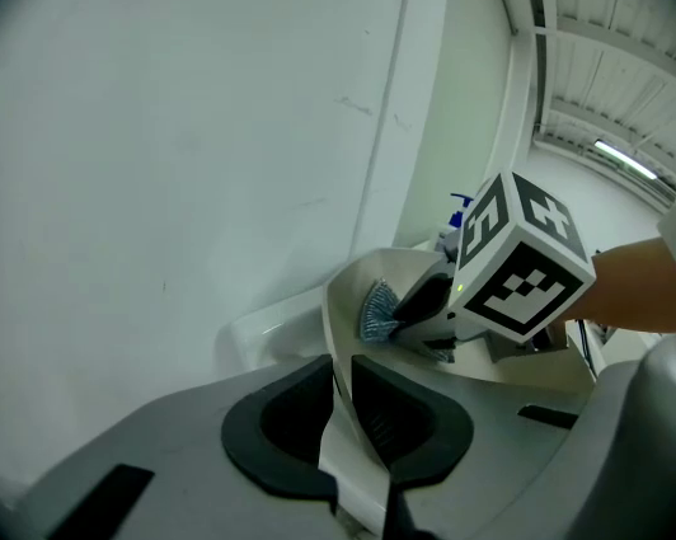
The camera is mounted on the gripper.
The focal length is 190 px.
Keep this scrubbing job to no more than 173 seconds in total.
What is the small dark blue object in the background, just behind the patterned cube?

The pump top of a bottle

Please tell me the depth of point (353, 304) as seen from the camera.

~8.0 in.

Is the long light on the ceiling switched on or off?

Switched on

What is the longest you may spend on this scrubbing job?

I may spend at most 173 seconds on it.

The scrubber at (378, 310) and point (205, 334): which is further from the camera?

The scrubber at (378, 310).

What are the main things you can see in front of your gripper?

I can see a white curved basin, a brush with blue-grey bristles, a cube with black-and-white markers, a person's arm and a pale wall.

How far back is point (350, 87) relative to point (486, 308), as seen by the camera?

~1.2 in.

